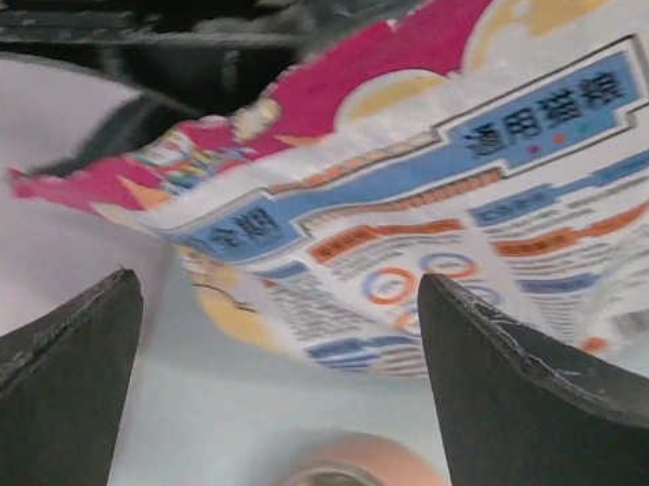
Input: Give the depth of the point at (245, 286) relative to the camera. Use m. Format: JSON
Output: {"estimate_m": 0.34}
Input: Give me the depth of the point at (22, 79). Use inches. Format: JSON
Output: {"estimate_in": 20}
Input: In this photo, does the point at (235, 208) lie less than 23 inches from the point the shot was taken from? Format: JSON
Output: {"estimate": true}
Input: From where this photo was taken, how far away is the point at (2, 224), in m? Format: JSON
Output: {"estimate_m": 0.51}
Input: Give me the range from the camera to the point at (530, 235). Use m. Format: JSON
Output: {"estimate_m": 0.25}
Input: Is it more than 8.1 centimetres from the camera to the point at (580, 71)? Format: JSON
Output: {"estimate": true}
